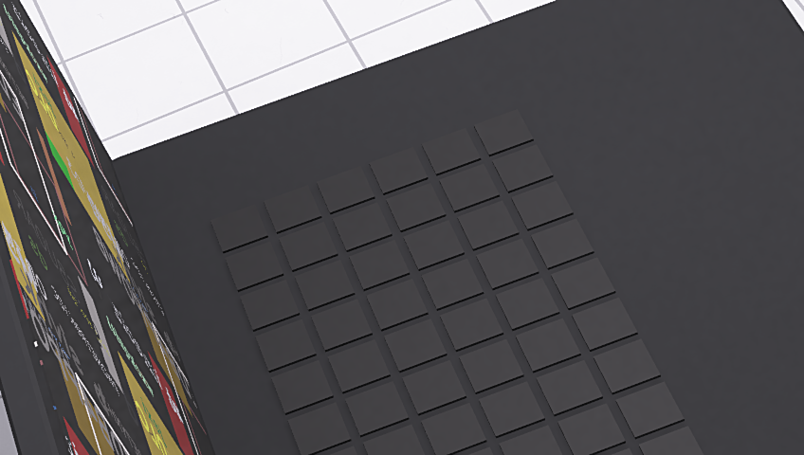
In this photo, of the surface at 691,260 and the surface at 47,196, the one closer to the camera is the surface at 47,196.
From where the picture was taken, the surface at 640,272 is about 80.7 cm away.
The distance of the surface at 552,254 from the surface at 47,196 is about 20.4 cm.
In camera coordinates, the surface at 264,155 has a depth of 87.3 cm.
